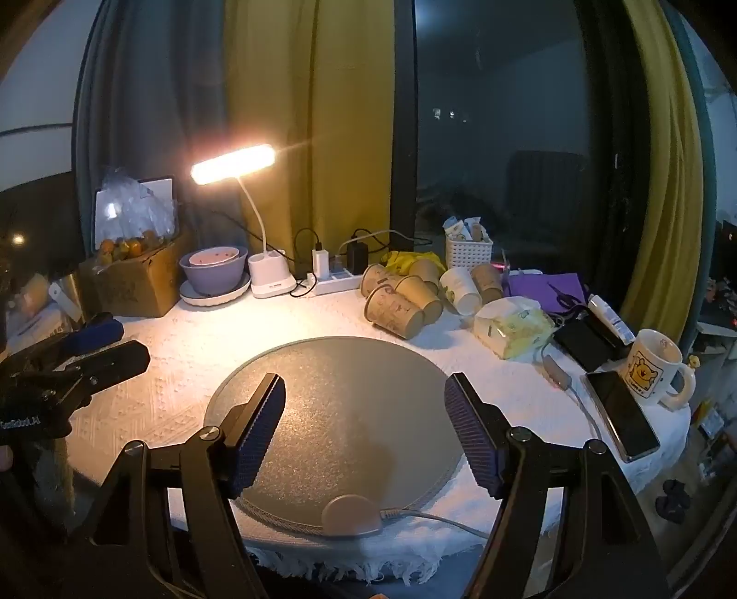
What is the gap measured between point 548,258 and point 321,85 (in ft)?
3.126

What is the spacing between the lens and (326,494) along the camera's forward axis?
21.9 cm

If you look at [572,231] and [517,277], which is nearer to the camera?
[517,277]

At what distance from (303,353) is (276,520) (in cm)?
25.9

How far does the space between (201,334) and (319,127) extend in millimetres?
482

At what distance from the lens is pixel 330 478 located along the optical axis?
23.5cm

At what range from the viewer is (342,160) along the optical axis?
0.565 meters

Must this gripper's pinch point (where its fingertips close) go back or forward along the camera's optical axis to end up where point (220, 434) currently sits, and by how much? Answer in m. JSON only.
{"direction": "back", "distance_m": 0.058}

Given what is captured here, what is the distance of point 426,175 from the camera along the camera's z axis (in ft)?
2.521

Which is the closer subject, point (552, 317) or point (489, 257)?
point (552, 317)

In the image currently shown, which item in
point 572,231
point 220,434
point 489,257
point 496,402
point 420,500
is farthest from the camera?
point 572,231

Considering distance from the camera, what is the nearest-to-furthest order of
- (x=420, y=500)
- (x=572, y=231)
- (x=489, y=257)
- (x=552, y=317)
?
(x=420, y=500), (x=552, y=317), (x=489, y=257), (x=572, y=231)

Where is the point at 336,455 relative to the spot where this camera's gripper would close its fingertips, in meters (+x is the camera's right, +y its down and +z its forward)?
(-0.032, 0.121, 0.131)

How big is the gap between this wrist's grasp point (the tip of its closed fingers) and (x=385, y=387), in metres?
0.239

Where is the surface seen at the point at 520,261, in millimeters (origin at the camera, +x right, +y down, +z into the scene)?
(538, -143, 886)

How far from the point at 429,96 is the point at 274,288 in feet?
2.297

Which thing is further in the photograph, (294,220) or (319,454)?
(294,220)

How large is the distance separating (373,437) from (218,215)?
1.971 ft

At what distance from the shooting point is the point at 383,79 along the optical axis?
49.3 cm

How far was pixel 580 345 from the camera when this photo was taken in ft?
1.239

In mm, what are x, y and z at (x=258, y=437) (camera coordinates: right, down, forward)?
(-36, 45, 82)

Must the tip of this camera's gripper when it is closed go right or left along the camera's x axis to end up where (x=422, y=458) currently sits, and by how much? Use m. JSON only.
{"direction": "right", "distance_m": 0.056}

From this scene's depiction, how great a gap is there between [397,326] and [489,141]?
722 millimetres

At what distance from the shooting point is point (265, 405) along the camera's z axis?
92 mm

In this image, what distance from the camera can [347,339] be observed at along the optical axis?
0.456 m

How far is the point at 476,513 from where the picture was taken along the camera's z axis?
19.6 centimetres

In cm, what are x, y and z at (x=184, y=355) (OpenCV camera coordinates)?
(-30.2, 8.8, 39.5)
